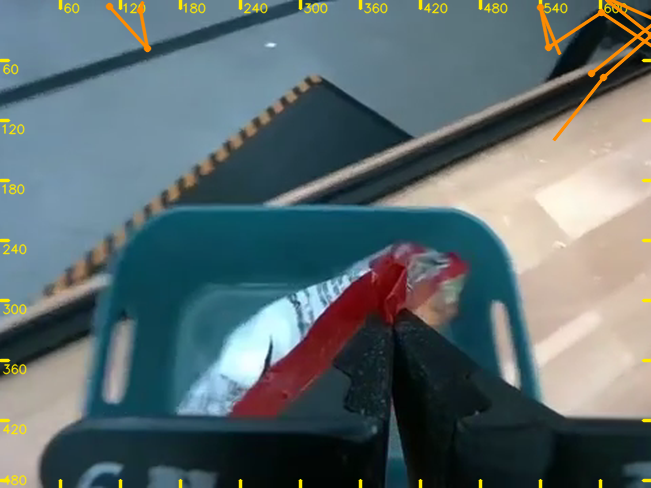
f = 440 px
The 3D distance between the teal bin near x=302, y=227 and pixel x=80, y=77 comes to 1.66 m.
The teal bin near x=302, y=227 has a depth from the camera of 0.25 m.
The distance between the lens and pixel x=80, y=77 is 1.57 m.
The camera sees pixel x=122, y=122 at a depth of 1.49 m.
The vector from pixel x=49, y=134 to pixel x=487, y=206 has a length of 1.55 m.
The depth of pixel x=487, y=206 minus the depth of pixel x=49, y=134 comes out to -1.12 m.
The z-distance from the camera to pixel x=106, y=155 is 1.43 m.
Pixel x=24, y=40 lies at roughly 1.64 m from the camera.
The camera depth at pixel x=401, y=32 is 1.76 m.
